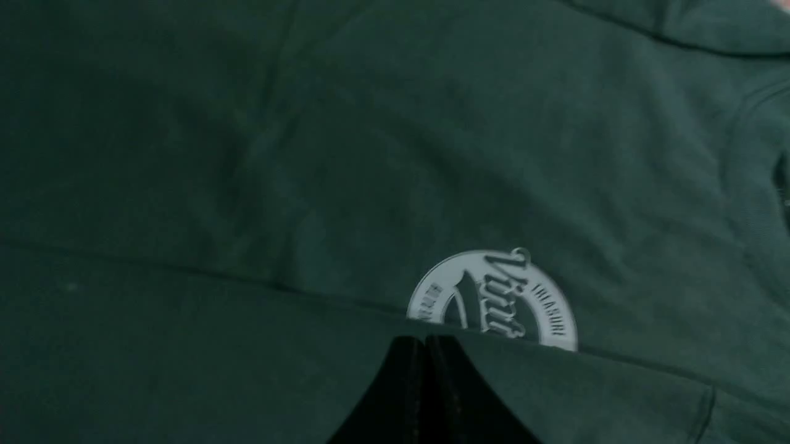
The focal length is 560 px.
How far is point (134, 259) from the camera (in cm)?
27.5
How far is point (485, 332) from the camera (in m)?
0.270
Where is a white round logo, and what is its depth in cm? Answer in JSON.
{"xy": [476, 293], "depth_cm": 27.7}
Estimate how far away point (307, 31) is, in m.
0.329
